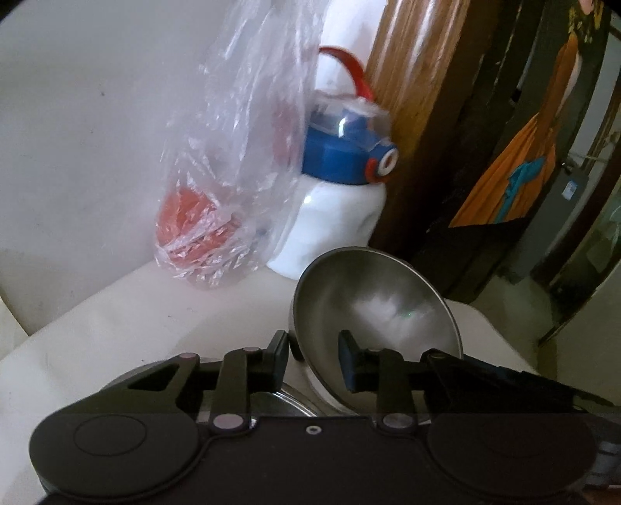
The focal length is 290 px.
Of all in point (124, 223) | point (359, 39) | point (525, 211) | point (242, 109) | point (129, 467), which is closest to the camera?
point (129, 467)

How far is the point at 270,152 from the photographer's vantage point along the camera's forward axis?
0.152 metres

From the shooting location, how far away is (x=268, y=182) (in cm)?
16.7

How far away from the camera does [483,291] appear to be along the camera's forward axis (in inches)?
54.25

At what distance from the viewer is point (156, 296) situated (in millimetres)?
213

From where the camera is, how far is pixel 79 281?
181mm

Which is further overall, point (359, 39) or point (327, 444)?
point (359, 39)

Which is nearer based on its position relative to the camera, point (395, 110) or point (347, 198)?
point (347, 198)

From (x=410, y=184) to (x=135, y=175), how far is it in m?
0.287

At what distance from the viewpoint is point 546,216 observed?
1135 millimetres

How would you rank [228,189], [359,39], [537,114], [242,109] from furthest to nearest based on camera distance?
1. [537,114]
2. [359,39]
3. [228,189]
4. [242,109]

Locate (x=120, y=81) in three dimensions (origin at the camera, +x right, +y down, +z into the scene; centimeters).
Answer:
(-12.5, -12.2, 12.9)

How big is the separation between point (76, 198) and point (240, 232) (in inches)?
5.06

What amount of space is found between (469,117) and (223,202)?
16.53 inches

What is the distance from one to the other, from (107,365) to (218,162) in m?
0.159

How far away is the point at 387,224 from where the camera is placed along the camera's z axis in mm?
328

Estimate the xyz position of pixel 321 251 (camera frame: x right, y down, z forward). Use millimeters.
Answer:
(7, -13, 231)

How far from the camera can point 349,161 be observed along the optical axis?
18.8 cm

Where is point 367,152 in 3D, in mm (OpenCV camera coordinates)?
(38, -79, 186)

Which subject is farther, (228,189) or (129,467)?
(228,189)

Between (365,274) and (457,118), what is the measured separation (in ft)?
1.079

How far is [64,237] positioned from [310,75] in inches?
7.85

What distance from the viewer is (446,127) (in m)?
0.322
